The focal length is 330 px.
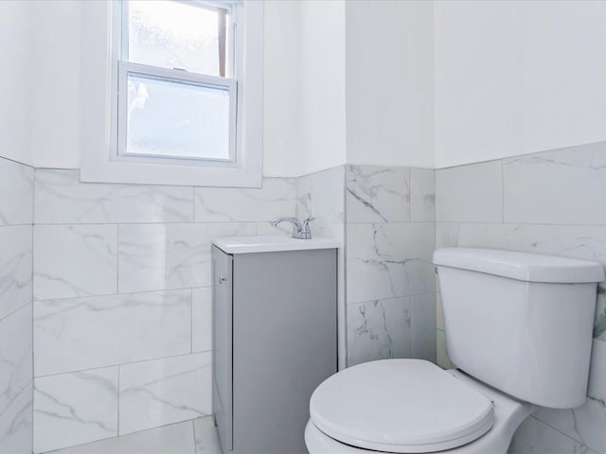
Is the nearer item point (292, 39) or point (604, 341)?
point (604, 341)

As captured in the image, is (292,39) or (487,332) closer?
(487,332)

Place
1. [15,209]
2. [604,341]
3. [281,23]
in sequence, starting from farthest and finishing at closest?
[281,23]
[15,209]
[604,341]

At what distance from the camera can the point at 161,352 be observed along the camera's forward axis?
1467 mm

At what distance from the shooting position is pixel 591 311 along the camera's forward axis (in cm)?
88

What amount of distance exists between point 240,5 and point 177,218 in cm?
110

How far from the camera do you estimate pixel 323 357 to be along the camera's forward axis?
4.10 feet

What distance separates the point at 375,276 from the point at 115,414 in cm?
122

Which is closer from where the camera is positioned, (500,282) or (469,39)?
(500,282)

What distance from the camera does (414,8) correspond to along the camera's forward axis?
55.5 inches

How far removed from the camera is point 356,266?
1.26 metres

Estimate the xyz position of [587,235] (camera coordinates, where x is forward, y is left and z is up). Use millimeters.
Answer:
(918, -780, -22)

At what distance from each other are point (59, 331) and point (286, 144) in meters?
1.27

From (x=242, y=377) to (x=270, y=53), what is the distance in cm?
147

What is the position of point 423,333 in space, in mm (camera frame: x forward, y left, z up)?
(1407, -507, -448)

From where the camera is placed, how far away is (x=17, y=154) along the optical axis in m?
1.16

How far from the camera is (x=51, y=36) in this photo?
1323mm

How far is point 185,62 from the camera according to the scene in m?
1.61

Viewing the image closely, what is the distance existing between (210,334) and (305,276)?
2.05 ft

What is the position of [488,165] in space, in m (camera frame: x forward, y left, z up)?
(1.20, -0.67, 0.22)

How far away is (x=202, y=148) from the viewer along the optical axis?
1.63 meters

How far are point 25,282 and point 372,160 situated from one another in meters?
1.37

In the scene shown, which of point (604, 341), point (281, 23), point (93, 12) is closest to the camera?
point (604, 341)
